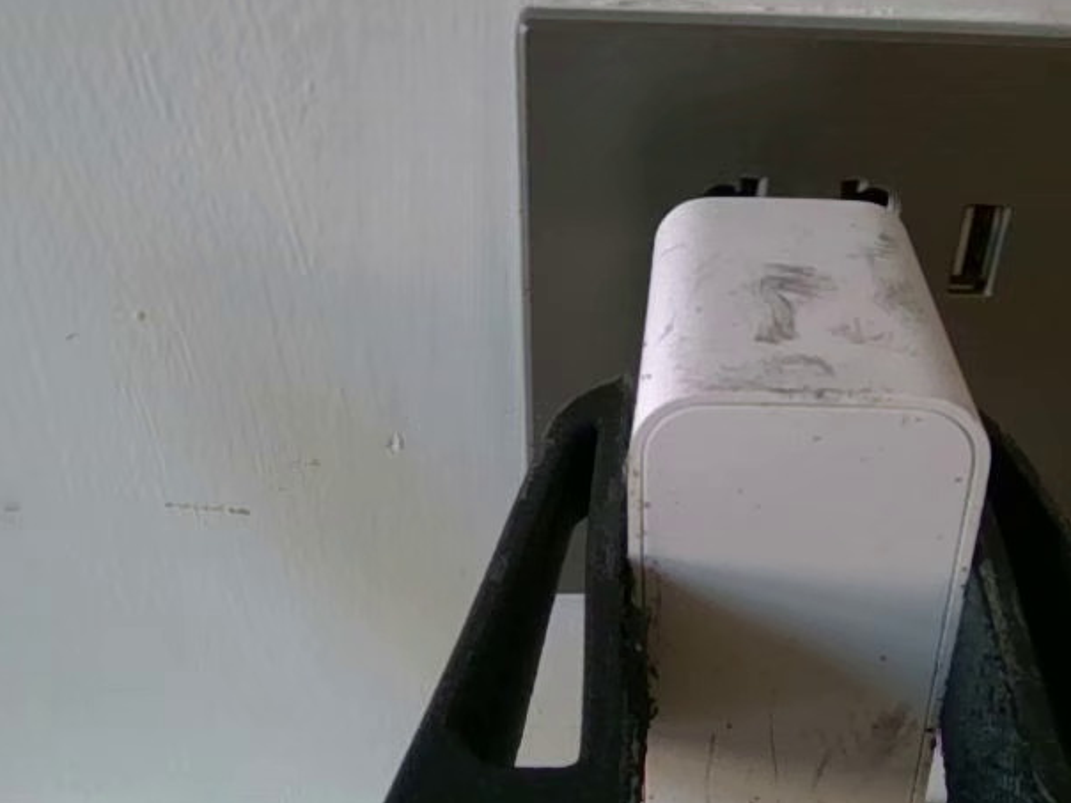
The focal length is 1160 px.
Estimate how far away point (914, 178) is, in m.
0.153
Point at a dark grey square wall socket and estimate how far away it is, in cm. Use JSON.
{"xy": [1009, 128], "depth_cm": 15.0}
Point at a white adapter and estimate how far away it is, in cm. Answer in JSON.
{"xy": [805, 438], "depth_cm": 9.5}
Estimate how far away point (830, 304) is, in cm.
10.8
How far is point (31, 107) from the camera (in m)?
0.146
